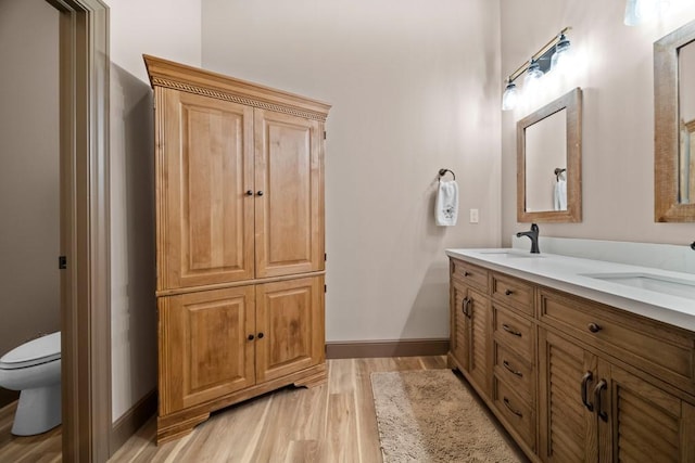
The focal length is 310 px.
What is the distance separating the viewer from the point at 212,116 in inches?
63.8

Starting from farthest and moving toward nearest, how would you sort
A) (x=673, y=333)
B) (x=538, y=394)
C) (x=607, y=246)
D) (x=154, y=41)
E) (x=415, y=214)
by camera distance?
(x=415, y=214) → (x=154, y=41) → (x=607, y=246) → (x=538, y=394) → (x=673, y=333)

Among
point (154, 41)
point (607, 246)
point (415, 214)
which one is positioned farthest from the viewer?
point (415, 214)

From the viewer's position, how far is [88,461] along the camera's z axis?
1.32 metres

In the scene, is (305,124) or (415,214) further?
(415,214)

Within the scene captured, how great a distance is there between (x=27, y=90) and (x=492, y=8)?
330 centimetres

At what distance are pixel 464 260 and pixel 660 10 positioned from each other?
4.54ft

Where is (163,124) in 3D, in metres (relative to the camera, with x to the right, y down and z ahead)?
(-0.89, -0.52, 1.49)

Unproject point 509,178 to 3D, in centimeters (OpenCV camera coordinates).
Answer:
(125, -41, 237)

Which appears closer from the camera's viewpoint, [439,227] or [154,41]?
[154,41]

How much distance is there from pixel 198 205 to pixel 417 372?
70.4 inches

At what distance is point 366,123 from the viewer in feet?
7.82

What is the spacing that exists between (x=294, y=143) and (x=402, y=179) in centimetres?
92

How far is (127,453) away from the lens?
1436 millimetres

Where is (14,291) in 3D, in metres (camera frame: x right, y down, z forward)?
(-2.04, 0.37, 1.89)

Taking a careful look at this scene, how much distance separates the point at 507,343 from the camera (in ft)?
4.70

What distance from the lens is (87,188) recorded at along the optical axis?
132 cm

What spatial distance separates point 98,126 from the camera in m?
1.36

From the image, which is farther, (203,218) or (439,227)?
(439,227)

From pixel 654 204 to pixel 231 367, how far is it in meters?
2.15

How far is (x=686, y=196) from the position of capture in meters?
1.18

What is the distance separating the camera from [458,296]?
204cm

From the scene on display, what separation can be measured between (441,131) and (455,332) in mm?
1517
